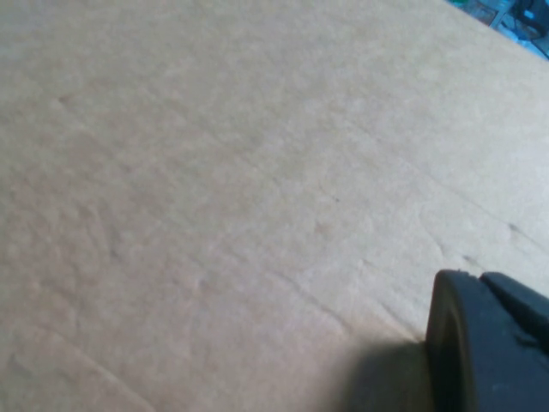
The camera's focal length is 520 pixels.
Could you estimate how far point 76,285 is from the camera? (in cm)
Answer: 12.5 cm
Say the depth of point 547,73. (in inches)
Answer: 11.6 in
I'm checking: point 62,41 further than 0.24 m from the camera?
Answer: Nope
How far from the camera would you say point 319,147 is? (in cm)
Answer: 19.1 cm
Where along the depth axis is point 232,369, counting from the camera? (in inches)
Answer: 4.9 in
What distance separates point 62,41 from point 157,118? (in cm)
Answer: 4.5 cm
